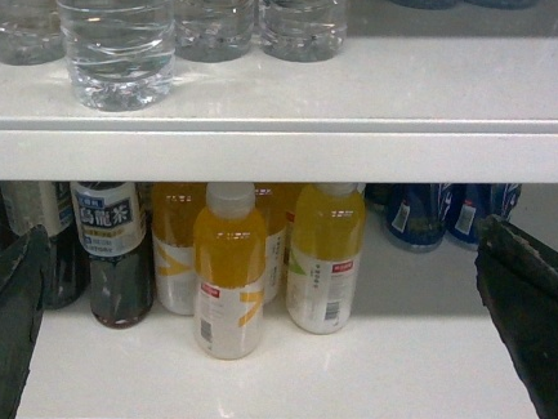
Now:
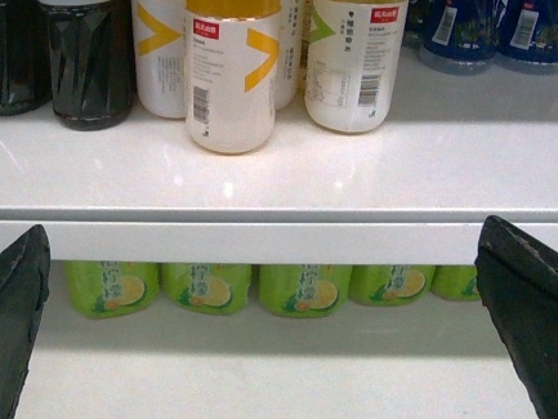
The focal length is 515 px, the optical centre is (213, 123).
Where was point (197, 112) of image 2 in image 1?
[203, 334]
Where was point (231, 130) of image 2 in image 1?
[228, 347]
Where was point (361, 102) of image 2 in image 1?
[327, 318]
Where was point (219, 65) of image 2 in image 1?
[219, 312]
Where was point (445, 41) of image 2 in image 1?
[402, 228]
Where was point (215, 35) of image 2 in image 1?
[217, 295]
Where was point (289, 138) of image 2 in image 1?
[274, 338]
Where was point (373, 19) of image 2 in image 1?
[334, 271]
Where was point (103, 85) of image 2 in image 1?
[131, 299]
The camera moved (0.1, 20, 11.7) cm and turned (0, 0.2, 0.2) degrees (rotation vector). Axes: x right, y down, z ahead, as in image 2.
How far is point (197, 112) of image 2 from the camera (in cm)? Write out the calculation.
Same point in image 1: (203, 334)
Lens distortion: small
With the camera's turn undone = (203, 334) rotated by (0, -0.2, -0.2) degrees = (202, 334)
Parallax in y = 334 - 112 = 222 px
Pixels from centre = 334 - 123 = 211 px
Depth = (focal length × move down - pixels from centre × move ahead) / parallax = (515 × 20 - 211 × 11.7) / 222 = (10300 - 2468.7) / 222 = 7831.3 / 222 = 35.3 cm
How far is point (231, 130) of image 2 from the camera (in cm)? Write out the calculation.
Same point in image 1: (228, 347)
Lens distortion: small
With the camera's turn undone = (228, 347) rotated by (0, -0.2, -0.2) degrees = (227, 347)
Parallax in y = 347 - 130 = 217 px
Pixels from centre = 347 - 123 = 224 px
Depth = (focal length × move down - pixels from centre × move ahead) / parallax = (515 × 20 - 224 × 11.7) / 217 = (10300 - 2620.8) / 217 = 7679.2 / 217 = 35.4 cm
